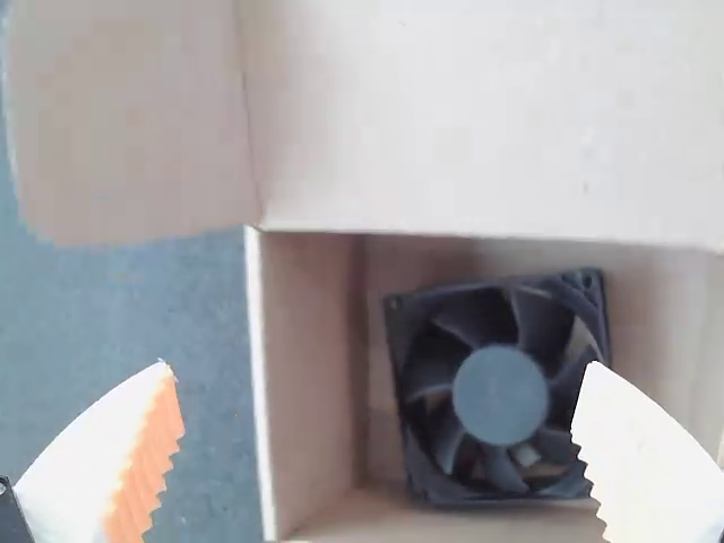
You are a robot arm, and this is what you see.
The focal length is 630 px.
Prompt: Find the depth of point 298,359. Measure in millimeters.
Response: 237

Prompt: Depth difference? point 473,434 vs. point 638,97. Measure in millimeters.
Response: 106

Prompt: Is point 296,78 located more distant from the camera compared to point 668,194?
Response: Yes

